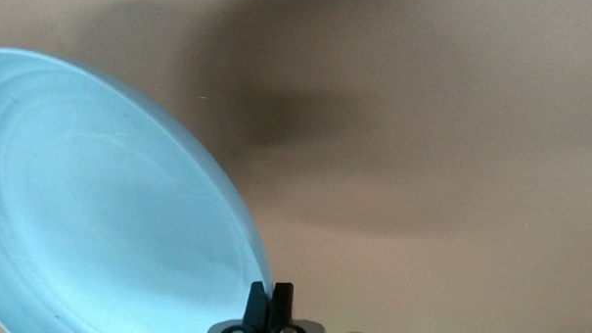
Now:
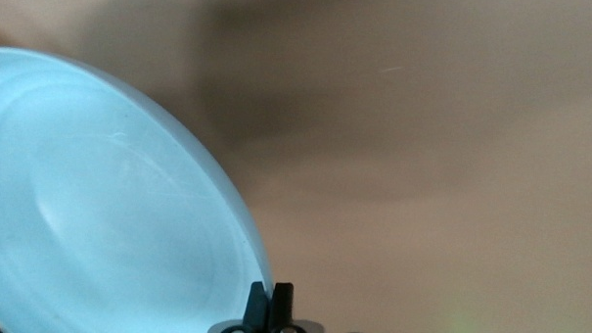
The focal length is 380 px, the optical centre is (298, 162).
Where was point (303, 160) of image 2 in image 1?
hidden
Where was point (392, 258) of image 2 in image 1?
hidden
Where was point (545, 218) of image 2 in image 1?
[354, 242]
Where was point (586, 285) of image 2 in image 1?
[399, 304]
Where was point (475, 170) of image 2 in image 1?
[289, 193]
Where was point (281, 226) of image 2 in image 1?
hidden
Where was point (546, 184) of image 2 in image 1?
[348, 211]
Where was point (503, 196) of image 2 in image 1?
[317, 218]
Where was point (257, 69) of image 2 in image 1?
hidden
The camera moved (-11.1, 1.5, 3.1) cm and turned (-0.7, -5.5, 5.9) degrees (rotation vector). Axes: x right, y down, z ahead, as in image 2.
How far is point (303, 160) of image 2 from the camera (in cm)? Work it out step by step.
In image 1: hidden, so can't triangulate
Depth by eye ~ 32.9 cm
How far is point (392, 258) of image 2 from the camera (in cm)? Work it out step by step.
In image 1: hidden, so can't triangulate
Depth by eye ~ 38.6 cm
